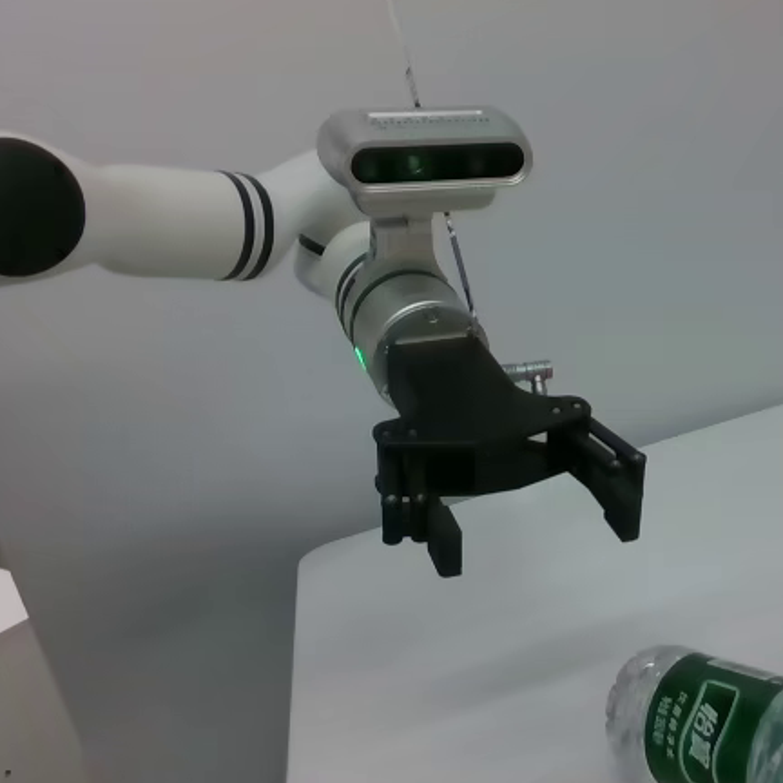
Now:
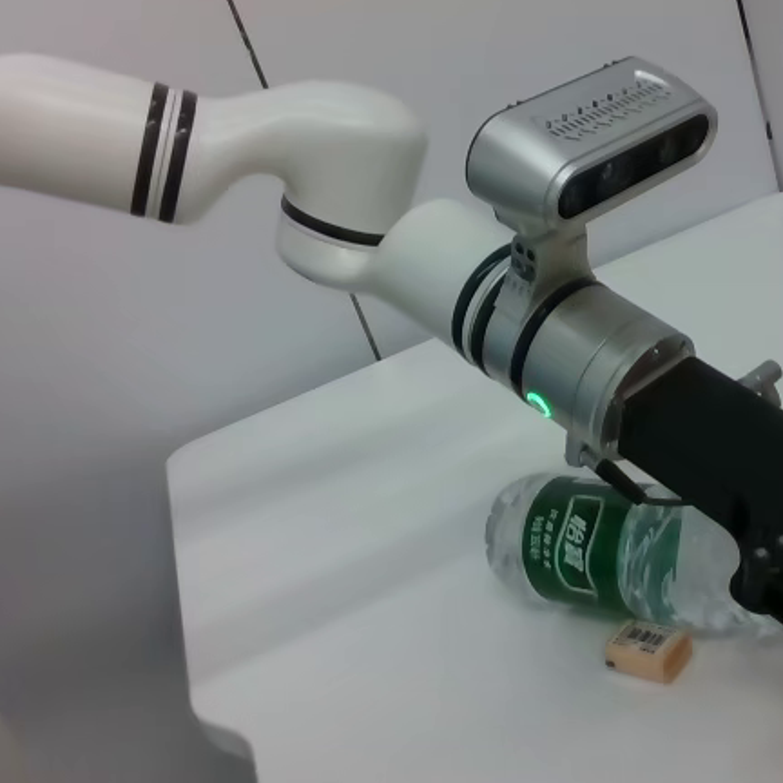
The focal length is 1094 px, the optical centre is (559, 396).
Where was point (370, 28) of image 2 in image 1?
[549, 159]
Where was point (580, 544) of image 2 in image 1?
[709, 737]
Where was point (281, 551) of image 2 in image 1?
[396, 679]
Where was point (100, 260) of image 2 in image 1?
[265, 358]
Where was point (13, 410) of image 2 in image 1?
[164, 494]
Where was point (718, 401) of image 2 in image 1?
moved
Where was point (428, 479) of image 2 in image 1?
[553, 621]
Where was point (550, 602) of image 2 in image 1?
out of view
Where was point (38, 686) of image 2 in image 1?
[146, 769]
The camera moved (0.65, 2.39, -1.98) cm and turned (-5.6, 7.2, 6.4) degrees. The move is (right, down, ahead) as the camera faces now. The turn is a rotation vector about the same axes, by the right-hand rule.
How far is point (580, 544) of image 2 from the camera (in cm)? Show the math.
Match in image 1: (709, 737)
Lens distortion: small
Without the rotation = (709, 737) rotated by (5.6, -7.2, -6.4) degrees = (599, 609)
Disparity in y = 609 - 544 = 65 px
Pixels from centre = 609 - 396 = 213 px
Depth = (focal length * move down - pixels from centre * move ahead) / disparity = (1094 * 2.39 - 213 * (-1.98)) / 65 = (2614.66 - (-421.74)) / 65 = 3036.4 / 65 = 46.7 cm
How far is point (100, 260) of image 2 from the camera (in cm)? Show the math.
Match in image 1: (265, 358)
Lens distortion: small
Without the rotation = (265, 358) rotated by (5.6, -7.2, -6.4) degrees = (100, 289)
Disparity in y = 289 - 260 = 29 px
Pixels from centre = 289 - 396 = -107 px
Depth = (focal length * move down - pixels from centre * move ahead) / disparity = (1094 * 2.39 - (-107) * (-1.98)) / 29 = (2614.66 - 211.86) / 29 = 2402.8 / 29 = 82.9 cm
